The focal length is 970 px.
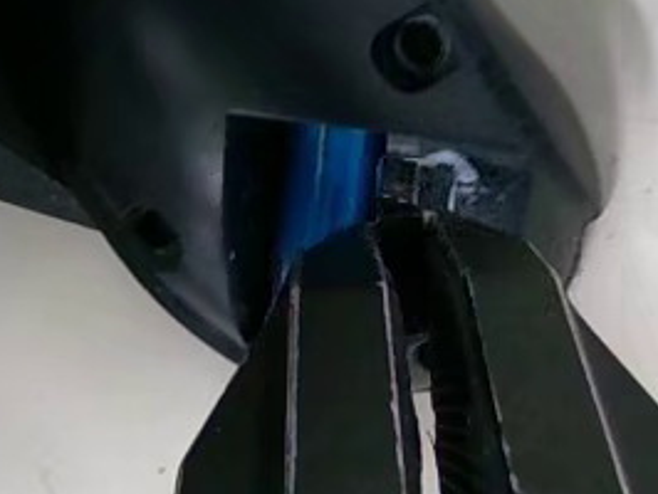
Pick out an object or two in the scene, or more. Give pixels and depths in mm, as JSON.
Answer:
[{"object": "battery", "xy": [320, 179], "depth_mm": 111}]

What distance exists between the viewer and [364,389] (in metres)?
0.069

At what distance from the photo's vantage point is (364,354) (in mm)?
72

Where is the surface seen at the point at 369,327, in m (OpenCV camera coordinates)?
(0.003, 0.006, 0.077)

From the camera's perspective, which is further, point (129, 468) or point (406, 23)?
point (129, 468)

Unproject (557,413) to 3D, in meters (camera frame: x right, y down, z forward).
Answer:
(0.016, 0.011, 0.067)

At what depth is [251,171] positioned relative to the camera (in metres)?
0.113

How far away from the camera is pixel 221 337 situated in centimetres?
12.5

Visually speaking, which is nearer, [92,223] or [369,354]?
[369,354]

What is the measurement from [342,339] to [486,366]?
1.1 cm

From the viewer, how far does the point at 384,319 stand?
0.255ft

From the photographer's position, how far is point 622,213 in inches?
5.09

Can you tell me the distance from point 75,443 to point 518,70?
0.317ft

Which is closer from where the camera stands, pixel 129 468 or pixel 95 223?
pixel 95 223

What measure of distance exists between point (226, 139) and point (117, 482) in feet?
0.246

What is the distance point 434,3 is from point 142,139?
0.038 m

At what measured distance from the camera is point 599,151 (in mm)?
128

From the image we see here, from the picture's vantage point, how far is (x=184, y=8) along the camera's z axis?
109 millimetres
